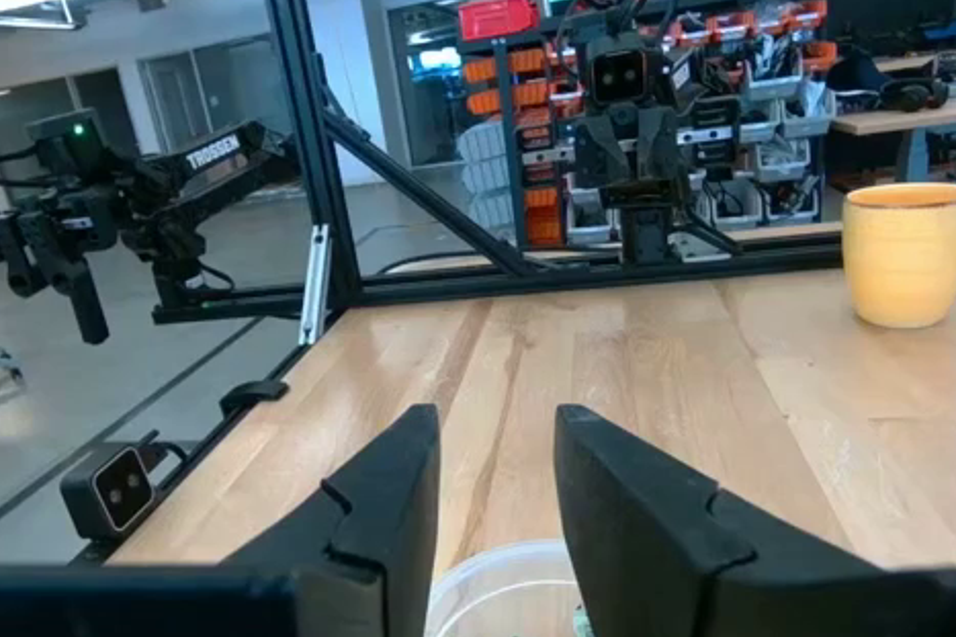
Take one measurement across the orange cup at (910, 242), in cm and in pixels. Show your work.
Actual size ≈ 11.7 cm
Edge pixels: (910, 185), (910, 326)
Size in the image = 326 − 185 = 141 px
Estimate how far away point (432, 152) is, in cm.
535.7
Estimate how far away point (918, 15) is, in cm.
330.1
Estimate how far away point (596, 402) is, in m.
0.50
